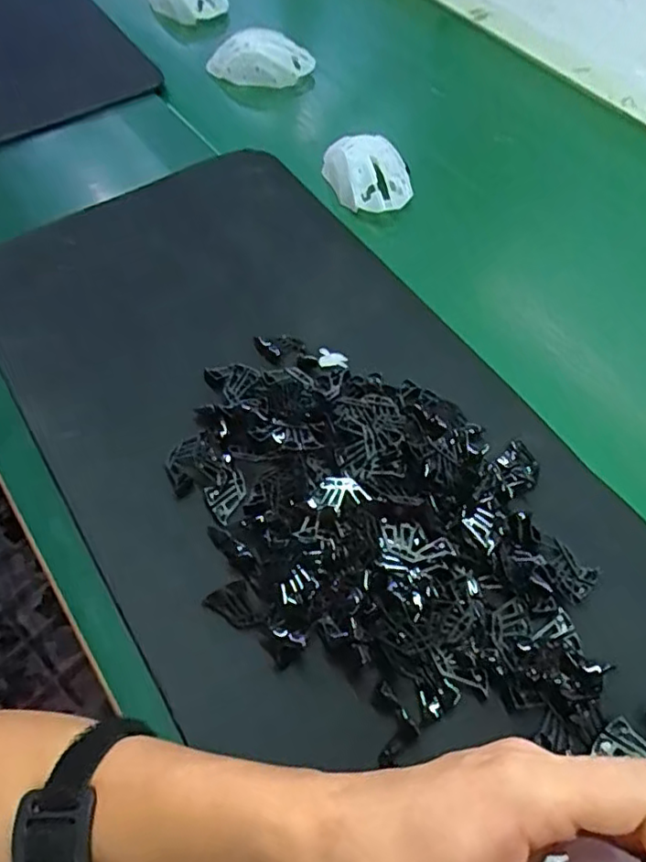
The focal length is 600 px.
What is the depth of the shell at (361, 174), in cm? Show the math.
Edge pixels: (321, 174), (409, 174)
True span ≈ 8.4 cm
Apparent span = 409 - 321 = 88 px
Distance = focal length × true span / apparent span = 600 × 8.4 / 88 = 57.3 cm
